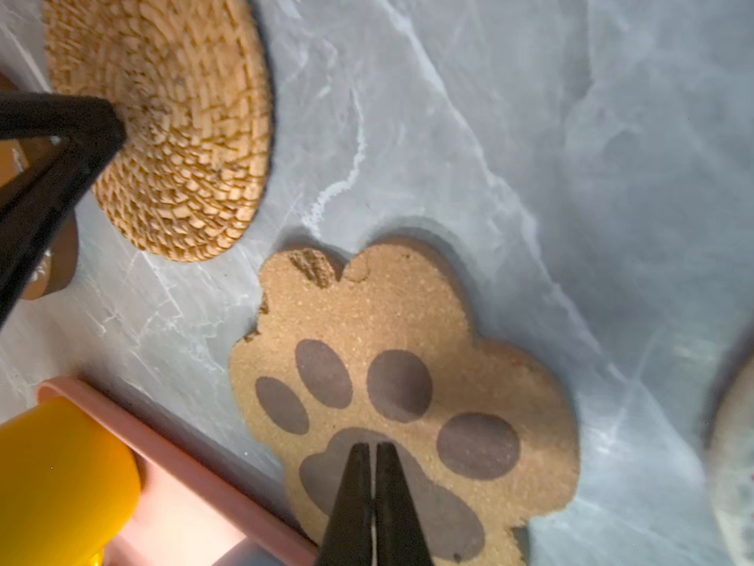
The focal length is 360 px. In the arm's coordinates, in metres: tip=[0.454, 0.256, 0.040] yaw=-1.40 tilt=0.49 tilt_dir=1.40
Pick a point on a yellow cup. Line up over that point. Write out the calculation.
Yellow cup: pixel (18, 489)
Where the gripper would land: (399, 419)
Error right in the image ≈ -0.163 m
Error up in the image ≈ -0.064 m
Image right, in the arm's axes = (cos(yaw), sin(yaw)) = (cos(-1.40), sin(-1.40)) = (0.170, -0.985)
Image up, in the arm's axes = (-sin(yaw), cos(yaw)) = (0.985, 0.170)
Move = error right × image right + error up × image up = -0.163 × (0.170, -0.985) + (-0.064) × (0.985, 0.170) = (-0.091, 0.150) m
Goal = tip + move = (0.454, 0.256) + (-0.091, 0.150) = (0.363, 0.406) m
Distance to move = √((-0.091)² + 0.150²) = 0.175 m
Lined up before the move (within 0.02 m)? 0.175 ≥ 0.02, so no
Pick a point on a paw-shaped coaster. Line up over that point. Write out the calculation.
Paw-shaped coaster: pixel (395, 390)
Where the gripper would land: (399, 419)
Error right in the image ≈ -0.001 m
Error up in the image ≈ 0.010 m
Image right, in the arm's axes = (cos(yaw), sin(yaw)) = (cos(-1.40), sin(-1.40)) = (0.170, -0.985)
Image up, in the arm's axes = (-sin(yaw), cos(yaw)) = (0.985, 0.170)
Move = error right × image right + error up × image up = -0.001 × (0.170, -0.985) + 0.010 × (0.985, 0.170) = (0.010, 0.003) m
Goal = tip + move = (0.454, 0.256) + (0.010, 0.003) = (0.464, 0.259) m
Distance to move = √(0.010² + 0.003²) = 0.010 m
Lined up before the move (within 0.02 m)? 0.010 < 0.02, so yes
